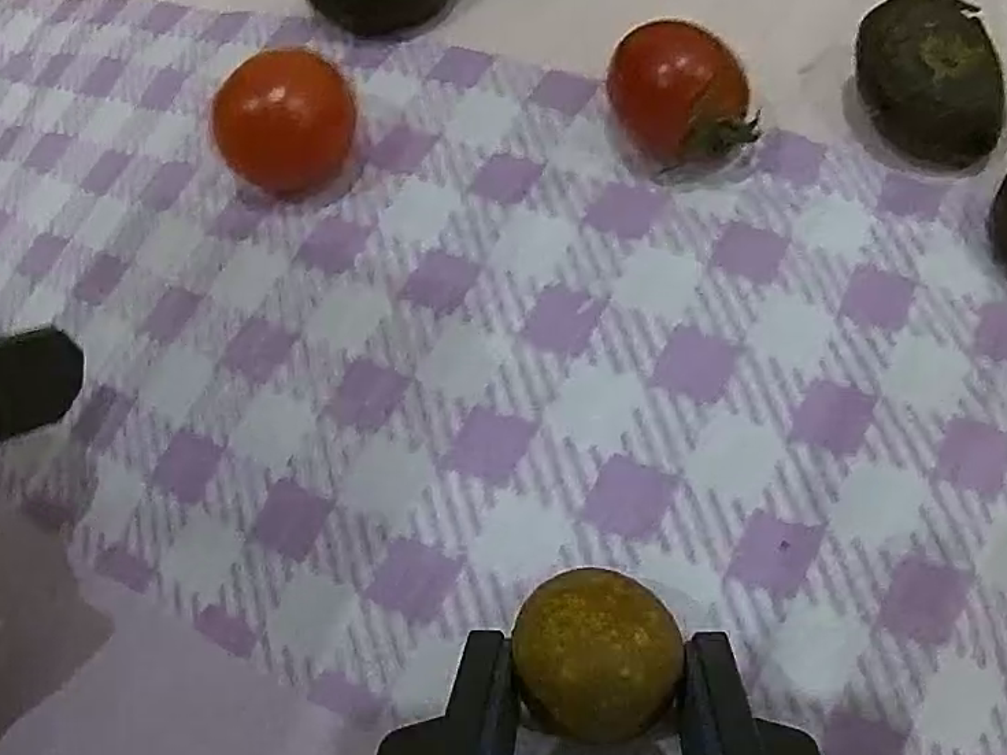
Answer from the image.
Edge to edge, how wide is the longan near x=595, y=654 in centimetres? Say it as you would aloud.

two centimetres

What's the range from the camera to the longan near x=595, y=654 in centimetres? Say it as you would aloud.

eleven centimetres

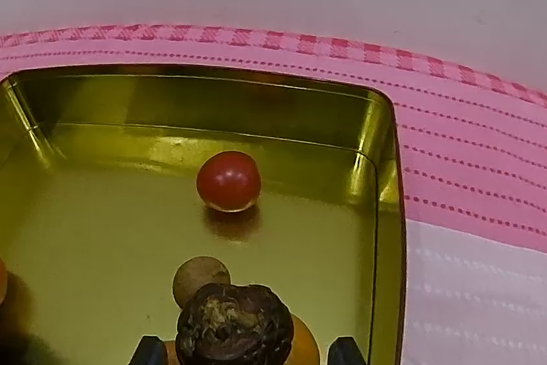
Edge to edge, how wide is the red tomato near x=226, y=180 in centimetres? Say it as you would aloud.

three centimetres

What's the range from the camera to the pink cloth near x=544, y=204 in centimetres? Say it as you would aloud.

twenty centimetres

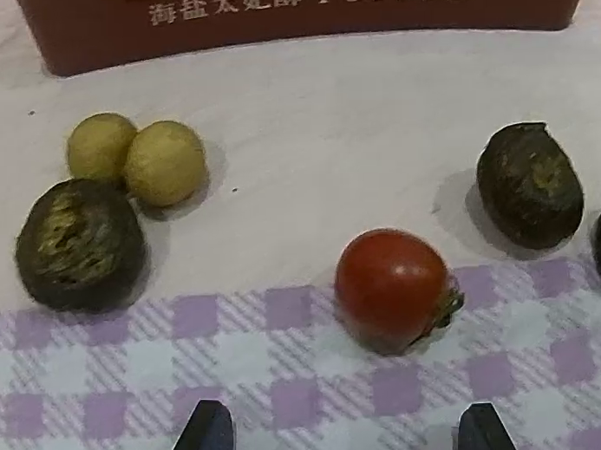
Edge to edge, how wide is the red fruit near x=392, y=286 in centimetres? Say it as you would aloud.

three centimetres

What's the range from the camera to the red fruit near x=392, y=286 in centimetres? Say it as you would aloud.

twelve centimetres

